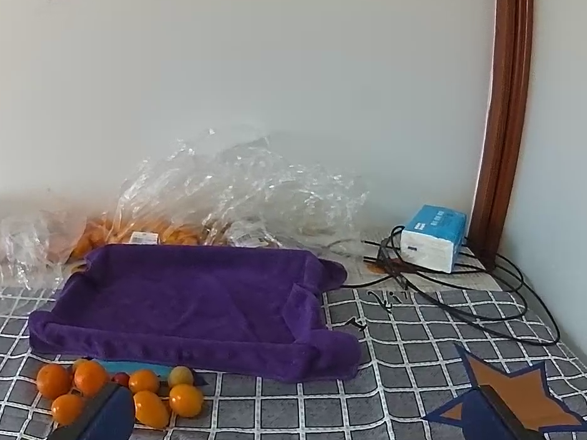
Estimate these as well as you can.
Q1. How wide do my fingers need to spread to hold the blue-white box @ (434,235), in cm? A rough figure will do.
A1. 10 cm

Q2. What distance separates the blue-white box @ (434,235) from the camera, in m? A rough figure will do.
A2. 0.58 m

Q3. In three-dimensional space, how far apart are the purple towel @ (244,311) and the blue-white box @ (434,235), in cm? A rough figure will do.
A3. 32 cm

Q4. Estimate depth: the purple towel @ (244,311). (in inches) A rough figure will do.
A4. 19 in

